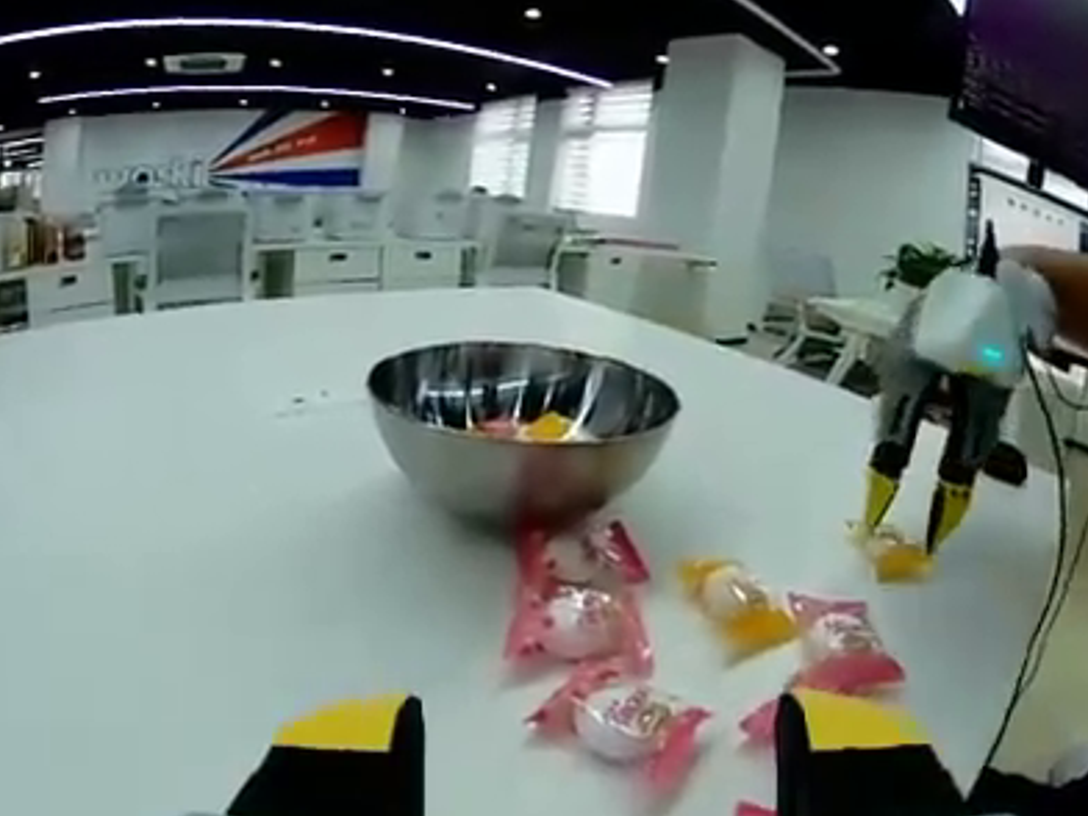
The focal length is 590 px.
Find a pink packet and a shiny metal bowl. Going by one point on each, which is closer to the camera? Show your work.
Pink packet: at (628, 723), depth ≈ 20.8 cm
Shiny metal bowl: at (437, 395), depth ≈ 41.4 cm
Compare the depths: 20.8 < 41.4
Answer: pink packet
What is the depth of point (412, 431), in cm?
29.5
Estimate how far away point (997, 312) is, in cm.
27.9
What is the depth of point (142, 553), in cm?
26.6
